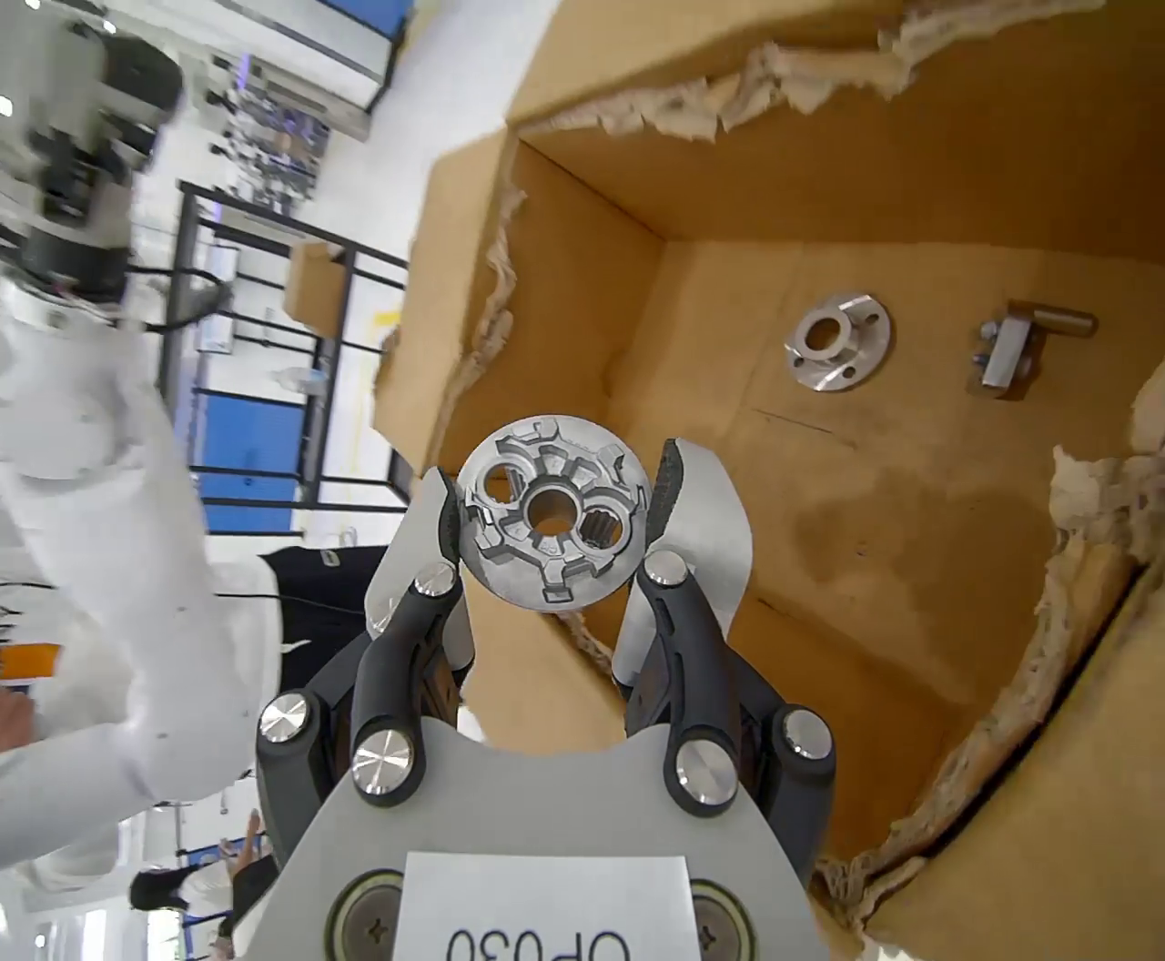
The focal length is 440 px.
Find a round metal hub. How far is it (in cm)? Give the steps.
Pixel: (556, 495)
Edge pixels: (554, 416), (554, 611)
Size in the image = 611 - 416 = 195 px
Physical size ~ 5.0 cm
Distance = focal length * physical size / size in the image = 440 * 5.0 / 195 = 11.3 cm
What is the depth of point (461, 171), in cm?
29.4
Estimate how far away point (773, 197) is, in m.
0.222
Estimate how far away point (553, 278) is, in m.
0.296
